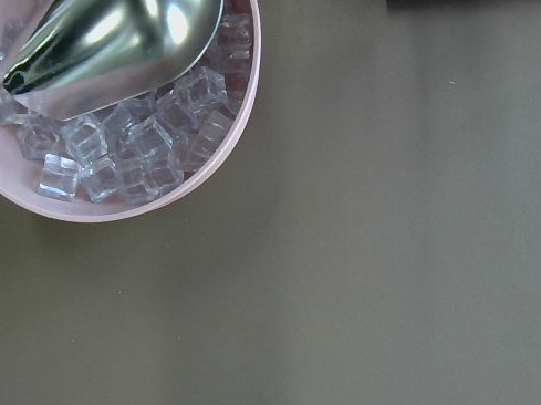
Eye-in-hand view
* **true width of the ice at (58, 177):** 23 mm
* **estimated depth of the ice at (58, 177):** 335 mm
